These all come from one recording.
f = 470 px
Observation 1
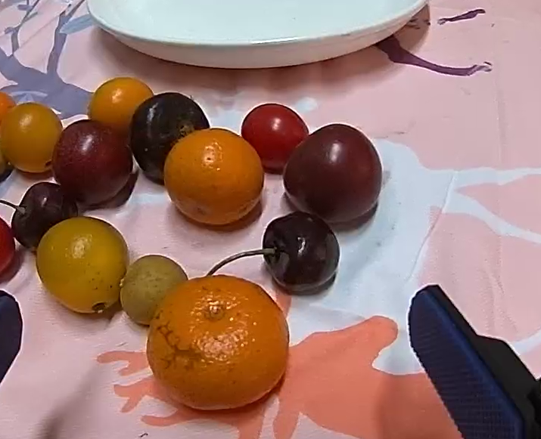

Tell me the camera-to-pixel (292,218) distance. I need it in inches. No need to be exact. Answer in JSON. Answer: {"estimate_in": 7}
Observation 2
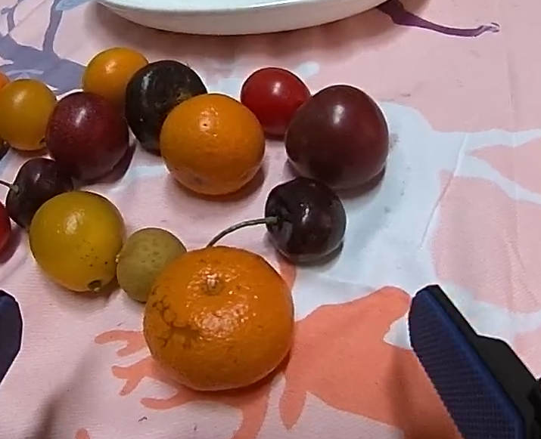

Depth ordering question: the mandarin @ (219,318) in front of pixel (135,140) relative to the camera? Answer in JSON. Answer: {"estimate": true}
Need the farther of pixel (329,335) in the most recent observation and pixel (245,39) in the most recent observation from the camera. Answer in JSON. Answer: {"estimate": "pixel (245,39) in the most recent observation"}
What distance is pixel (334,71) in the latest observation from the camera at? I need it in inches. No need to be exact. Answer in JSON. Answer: {"estimate_in": 9}
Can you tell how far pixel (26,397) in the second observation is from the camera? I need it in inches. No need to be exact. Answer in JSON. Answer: {"estimate_in": 5}
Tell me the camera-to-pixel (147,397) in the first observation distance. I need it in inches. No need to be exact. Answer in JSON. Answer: {"estimate_in": 6}
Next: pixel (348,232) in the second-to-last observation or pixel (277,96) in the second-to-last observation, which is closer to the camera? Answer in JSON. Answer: {"estimate": "pixel (348,232) in the second-to-last observation"}
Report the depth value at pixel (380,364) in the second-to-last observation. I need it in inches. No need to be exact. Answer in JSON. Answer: {"estimate_in": 6}
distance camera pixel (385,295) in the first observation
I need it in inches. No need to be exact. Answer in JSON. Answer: {"estimate_in": 7}
